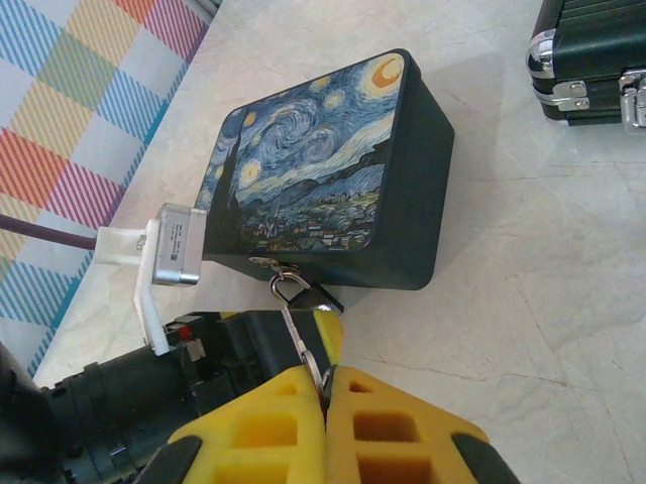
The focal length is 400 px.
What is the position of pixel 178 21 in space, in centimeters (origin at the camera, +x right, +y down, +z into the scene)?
(-25.7, -40.7, 72.1)

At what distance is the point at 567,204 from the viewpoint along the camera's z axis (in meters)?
0.212

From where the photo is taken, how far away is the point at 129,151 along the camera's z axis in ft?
2.288

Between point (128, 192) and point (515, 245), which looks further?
point (128, 192)

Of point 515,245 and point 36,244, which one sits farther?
point 36,244

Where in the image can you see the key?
(311,361)

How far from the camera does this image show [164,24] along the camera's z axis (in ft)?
2.312

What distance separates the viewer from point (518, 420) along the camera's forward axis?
18.9cm

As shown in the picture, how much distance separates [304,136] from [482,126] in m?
0.119

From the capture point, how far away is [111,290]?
52.4 cm

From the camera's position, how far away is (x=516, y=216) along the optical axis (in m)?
0.227

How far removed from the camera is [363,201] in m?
0.203

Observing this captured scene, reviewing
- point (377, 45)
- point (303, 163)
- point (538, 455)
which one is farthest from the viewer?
point (377, 45)

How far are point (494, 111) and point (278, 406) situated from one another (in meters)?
0.256

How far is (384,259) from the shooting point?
0.662 feet

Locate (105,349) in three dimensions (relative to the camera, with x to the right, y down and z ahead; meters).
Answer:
(-0.256, 0.128, 0.474)

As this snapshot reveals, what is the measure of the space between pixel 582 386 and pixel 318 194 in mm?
159
